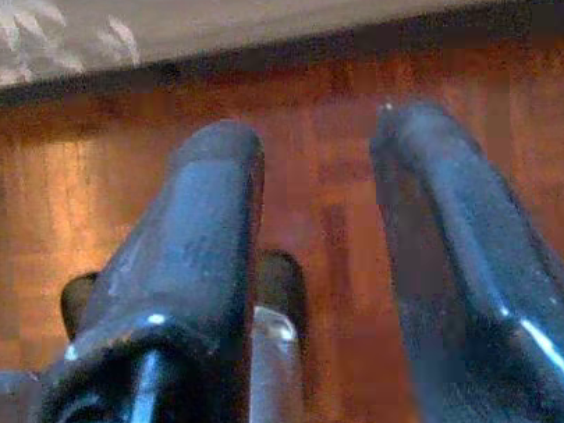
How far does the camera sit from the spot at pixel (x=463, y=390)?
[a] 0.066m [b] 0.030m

a

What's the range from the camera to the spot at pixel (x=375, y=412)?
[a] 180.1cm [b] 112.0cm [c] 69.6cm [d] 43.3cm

c

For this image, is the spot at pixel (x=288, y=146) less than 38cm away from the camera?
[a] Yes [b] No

b

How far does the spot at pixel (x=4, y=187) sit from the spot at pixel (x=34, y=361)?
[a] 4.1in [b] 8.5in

b

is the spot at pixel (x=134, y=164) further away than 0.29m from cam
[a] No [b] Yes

b

